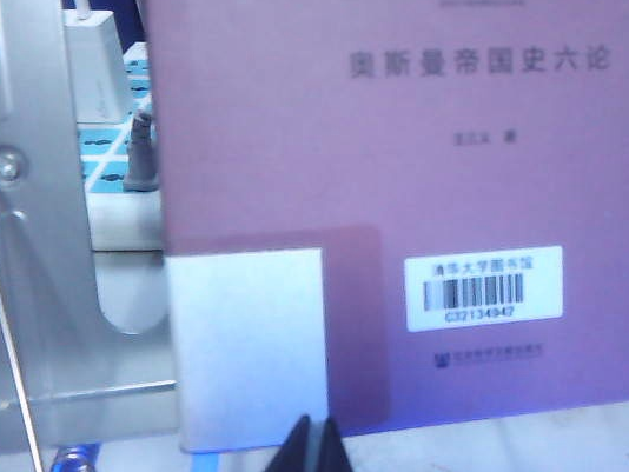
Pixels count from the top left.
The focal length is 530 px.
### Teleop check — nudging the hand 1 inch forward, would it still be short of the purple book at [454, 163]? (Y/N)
Y

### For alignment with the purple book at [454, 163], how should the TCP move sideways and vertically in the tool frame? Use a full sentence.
To face the purple book at [454, 163] head-on, the hand should translate 1.0 inches right and 1.4 inches up.

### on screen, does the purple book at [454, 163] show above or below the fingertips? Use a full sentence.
The purple book at [454, 163] appears above the fingertips in the image.

